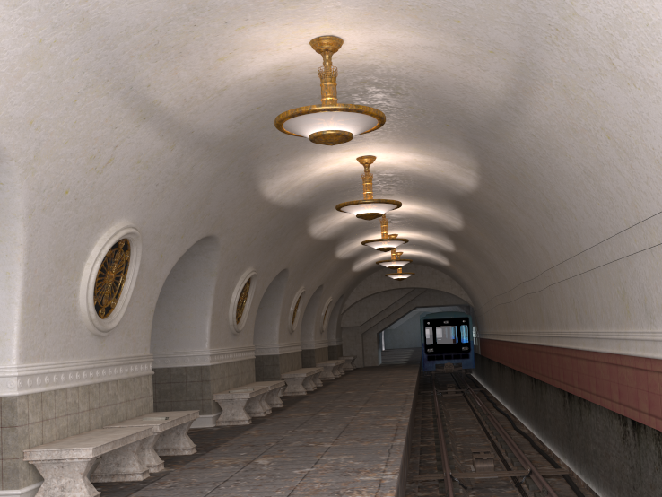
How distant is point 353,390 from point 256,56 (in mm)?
12811

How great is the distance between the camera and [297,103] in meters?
9.00

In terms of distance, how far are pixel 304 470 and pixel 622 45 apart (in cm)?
504

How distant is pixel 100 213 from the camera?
7873 millimetres

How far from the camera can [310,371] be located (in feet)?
63.6

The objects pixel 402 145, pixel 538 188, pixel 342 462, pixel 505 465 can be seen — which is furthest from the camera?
pixel 505 465

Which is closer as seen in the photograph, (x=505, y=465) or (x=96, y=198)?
(x=96, y=198)

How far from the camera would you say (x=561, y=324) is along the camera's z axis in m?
12.1

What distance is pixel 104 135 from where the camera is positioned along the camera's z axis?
23.1 ft

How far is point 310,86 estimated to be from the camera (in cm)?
854

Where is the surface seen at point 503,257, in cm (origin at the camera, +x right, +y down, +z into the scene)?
(348, 17, 1589)

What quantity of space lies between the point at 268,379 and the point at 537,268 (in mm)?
7994

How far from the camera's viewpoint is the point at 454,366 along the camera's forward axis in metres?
34.8

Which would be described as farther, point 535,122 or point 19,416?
point 535,122

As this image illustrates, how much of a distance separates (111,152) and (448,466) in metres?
7.54

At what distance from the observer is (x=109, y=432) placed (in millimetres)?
7847

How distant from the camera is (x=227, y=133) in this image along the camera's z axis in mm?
8963

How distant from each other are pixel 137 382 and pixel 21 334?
280 centimetres

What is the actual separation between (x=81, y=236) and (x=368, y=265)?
801 inches

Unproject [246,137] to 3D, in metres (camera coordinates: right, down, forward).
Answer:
(-0.98, -1.29, 9.42)

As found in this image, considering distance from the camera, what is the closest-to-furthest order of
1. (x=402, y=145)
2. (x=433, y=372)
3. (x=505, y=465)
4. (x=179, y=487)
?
1. (x=179, y=487)
2. (x=402, y=145)
3. (x=505, y=465)
4. (x=433, y=372)

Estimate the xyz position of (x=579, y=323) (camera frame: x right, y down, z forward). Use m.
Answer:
(3.40, 1.03, 10.71)
